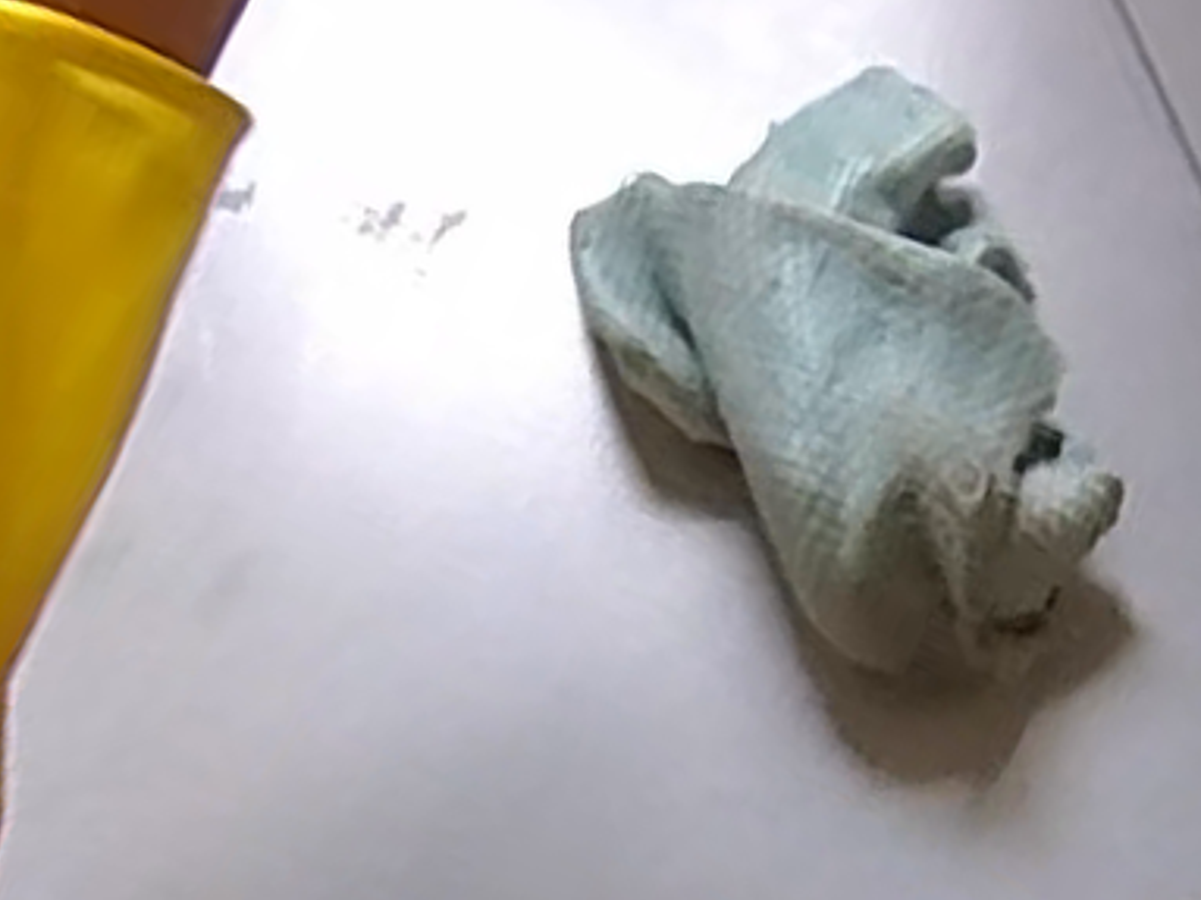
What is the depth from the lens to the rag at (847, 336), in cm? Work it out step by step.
Edge pixels: (747, 155), (985, 661)
True size across the view: about 11.5 cm
Size in the image = sqrt((985 - 747)^2 + (661 - 155)^2) = 559 px
Focal length: about 1990 px
Depth = focal length * true size / size in the image = 1990 * 11.5 / 559 = 40.9 cm
